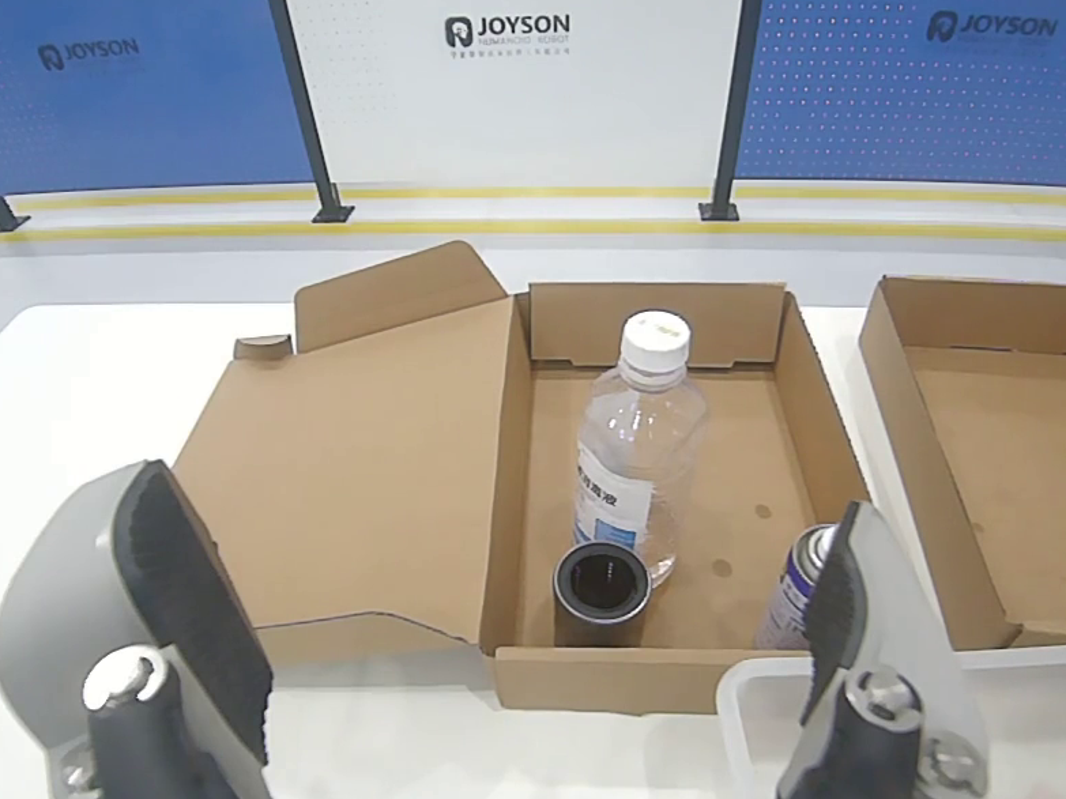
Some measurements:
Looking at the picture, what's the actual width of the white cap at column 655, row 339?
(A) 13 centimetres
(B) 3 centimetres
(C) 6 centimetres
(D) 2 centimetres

B

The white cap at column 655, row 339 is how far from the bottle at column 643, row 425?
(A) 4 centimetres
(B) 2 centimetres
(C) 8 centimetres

A

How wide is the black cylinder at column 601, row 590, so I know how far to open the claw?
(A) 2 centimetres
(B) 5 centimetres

B

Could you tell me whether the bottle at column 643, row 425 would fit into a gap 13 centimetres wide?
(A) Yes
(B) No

A

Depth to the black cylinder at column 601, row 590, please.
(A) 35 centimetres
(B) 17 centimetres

A

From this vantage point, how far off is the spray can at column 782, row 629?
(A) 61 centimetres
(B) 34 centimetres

B

